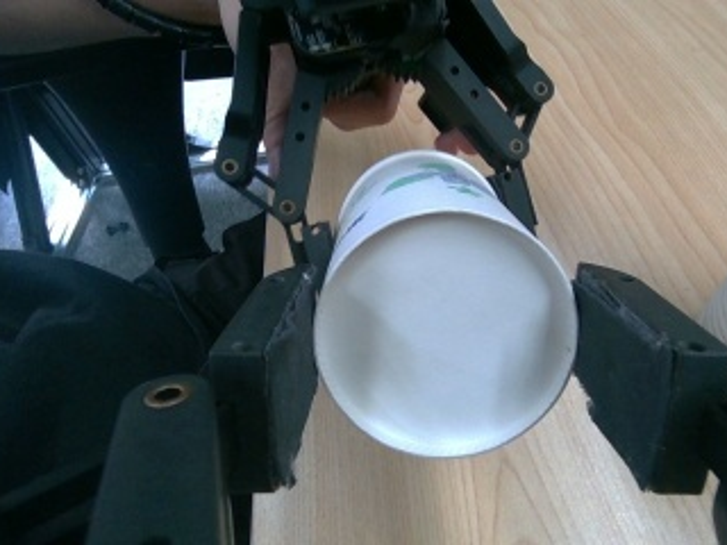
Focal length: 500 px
1. Depth of the spot at x=48, y=466 from the viewer?
A. 0.254 meters
B. 0.539 meters
A
2. Find the distance between the spot at x=123, y=266 and the camera.
A. 1.241 meters
B. 0.271 meters
C. 0.126 meters
D. 0.580 meters
A
3. Depth reading at the spot at x=205, y=396?
A. 0.114 meters
B. 0.041 meters
C. 0.068 meters
D. 0.191 meters
C
4. is the spot at x=196, y=453 nearer to camera compared to the spot at x=435, y=316
A. Yes
B. No
A
5. What is the distance between the camera and the spot at x=226, y=280?
A. 0.530 meters
B. 0.376 meters
B
6. Less than 0.03 meters between the lens and the spot at x=723, y=448?
A. Yes
B. No
B
